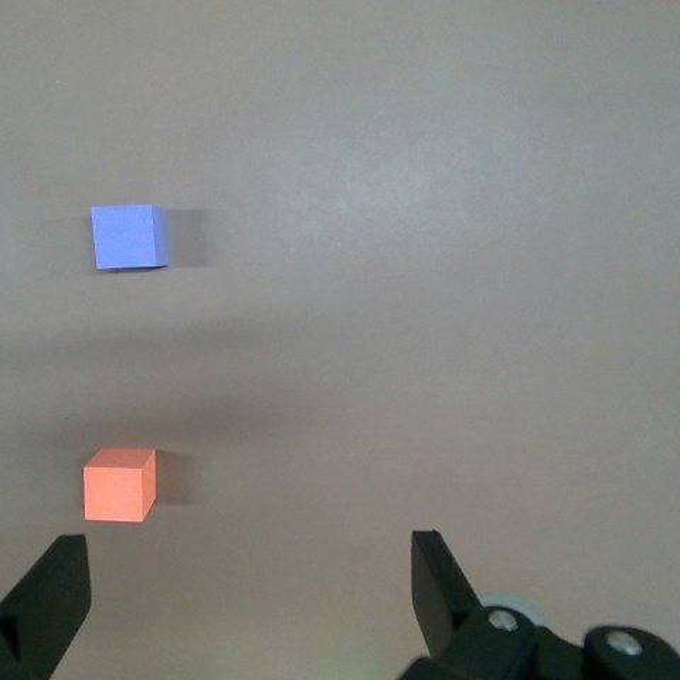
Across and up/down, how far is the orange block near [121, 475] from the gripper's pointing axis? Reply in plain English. Shift 15.8 cm left and 12.6 cm down.
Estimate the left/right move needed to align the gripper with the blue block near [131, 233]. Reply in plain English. Approximately 13.6 cm left.
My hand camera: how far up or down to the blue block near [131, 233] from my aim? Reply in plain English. Move 12.2 cm up.
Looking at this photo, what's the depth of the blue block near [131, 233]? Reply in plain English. About 52.9 cm from the camera.
